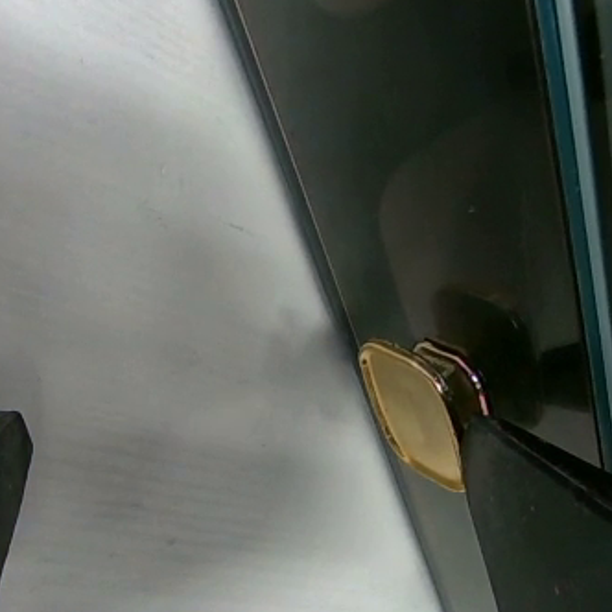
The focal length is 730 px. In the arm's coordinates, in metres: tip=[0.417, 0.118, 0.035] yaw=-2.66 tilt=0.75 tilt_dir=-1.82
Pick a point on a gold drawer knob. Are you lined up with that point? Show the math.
Gold drawer knob: at (415, 413)
Spot straight below the gripper: (170, 378)
Gap right in the picture ≈ 0.039 m
Gap up in the picture ≈ -0.002 m
Picture right, in the arm's axes = (cos(yaw), sin(yaw)) = (cos(-2.66), sin(-2.66)) = (-0.886, -0.463)
Picture up, in the arm's axes = (-sin(yaw), cos(yaw)) = (0.463, -0.886)
Move = gap right × picture right + gap up × picture up = 0.039 × (-0.886, -0.463) + (-0.002) × (0.463, -0.886) = (-0.035, -0.016) m
New position = tip + move = (0.417, 0.118) + (-0.035, -0.016) = (0.382, 0.102) m
Distance to move = √((-0.035)² + (-0.016)²) = 0.038 m
Lined up (within 0.02 m)? 0.038 ≥ 0.02, so no
